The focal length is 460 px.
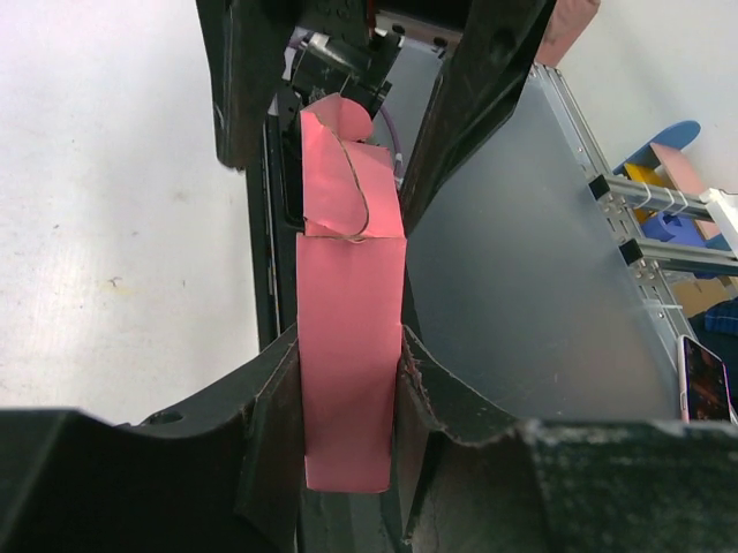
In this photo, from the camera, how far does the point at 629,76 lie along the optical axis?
84.42 inches

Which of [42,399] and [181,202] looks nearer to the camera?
[42,399]

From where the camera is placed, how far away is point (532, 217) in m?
0.602

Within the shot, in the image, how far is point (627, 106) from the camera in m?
2.166

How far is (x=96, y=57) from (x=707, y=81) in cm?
233.3

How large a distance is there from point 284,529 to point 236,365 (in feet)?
0.870

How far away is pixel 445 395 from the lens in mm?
86

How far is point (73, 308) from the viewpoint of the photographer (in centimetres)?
31.7

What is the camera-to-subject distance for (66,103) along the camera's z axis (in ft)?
1.290

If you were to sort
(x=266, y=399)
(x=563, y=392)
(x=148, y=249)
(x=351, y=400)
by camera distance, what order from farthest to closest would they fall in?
(x=563, y=392), (x=148, y=249), (x=351, y=400), (x=266, y=399)

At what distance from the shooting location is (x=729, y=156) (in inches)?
74.01

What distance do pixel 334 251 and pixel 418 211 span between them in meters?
0.083

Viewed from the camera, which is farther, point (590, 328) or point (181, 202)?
point (590, 328)

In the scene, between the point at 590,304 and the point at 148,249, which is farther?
the point at 590,304

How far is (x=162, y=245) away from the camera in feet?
1.202

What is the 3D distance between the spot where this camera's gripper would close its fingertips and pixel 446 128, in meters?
0.078

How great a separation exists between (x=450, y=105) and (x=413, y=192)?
0.114 ft

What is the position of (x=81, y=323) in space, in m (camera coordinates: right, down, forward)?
(-0.200, 0.029, 0.315)

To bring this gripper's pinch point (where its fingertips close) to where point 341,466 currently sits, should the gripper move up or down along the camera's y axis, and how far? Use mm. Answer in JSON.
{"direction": "down", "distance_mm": 34}

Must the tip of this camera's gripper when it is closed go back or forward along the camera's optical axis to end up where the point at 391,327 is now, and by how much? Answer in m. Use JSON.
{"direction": "back", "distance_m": 0.040}

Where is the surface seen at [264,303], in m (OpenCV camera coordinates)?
(-0.086, 0.018, 0.381)

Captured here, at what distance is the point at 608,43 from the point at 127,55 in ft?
8.077

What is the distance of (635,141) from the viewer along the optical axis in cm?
215.7

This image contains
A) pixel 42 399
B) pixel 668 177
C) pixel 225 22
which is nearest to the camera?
pixel 225 22

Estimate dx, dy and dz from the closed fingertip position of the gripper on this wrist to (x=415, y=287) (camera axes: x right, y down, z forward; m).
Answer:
(0.054, -0.011, 0.310)

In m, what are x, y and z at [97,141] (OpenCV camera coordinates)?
(-0.233, -0.122, 0.388)

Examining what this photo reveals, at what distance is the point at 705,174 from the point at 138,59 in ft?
7.515
